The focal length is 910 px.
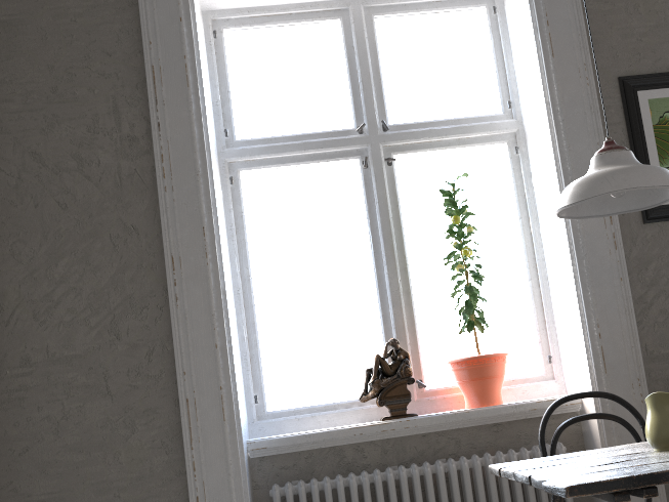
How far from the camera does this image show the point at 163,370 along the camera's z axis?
3.42m

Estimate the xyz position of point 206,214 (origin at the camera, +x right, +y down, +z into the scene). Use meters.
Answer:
(-0.48, -0.14, 3.50)

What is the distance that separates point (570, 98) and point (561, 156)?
0.24 m

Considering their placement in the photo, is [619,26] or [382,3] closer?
[619,26]

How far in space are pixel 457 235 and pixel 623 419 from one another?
40.9 inches

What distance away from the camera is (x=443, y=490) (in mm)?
3463

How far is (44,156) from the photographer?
3549 mm

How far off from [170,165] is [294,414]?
44.6 inches

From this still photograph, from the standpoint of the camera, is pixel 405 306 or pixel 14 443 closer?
pixel 14 443

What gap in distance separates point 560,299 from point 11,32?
2.42 m

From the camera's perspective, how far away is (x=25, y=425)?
3369 millimetres

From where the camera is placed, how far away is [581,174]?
11.7ft

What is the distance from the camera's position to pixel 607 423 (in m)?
3.39

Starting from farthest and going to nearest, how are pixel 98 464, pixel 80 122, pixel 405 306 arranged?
pixel 405 306 → pixel 80 122 → pixel 98 464

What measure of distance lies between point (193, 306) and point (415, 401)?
102 cm

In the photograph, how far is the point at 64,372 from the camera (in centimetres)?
341

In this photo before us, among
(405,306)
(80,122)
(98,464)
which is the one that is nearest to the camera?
(98,464)

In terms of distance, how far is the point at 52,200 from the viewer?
3.52 metres

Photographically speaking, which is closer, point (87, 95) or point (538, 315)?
point (87, 95)

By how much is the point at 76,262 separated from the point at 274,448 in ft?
3.36

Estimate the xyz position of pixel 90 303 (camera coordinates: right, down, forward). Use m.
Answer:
(-0.90, 0.20, 3.45)

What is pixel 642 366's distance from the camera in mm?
3423

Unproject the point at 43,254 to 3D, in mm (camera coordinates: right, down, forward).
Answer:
(-1079, 15, 3482)
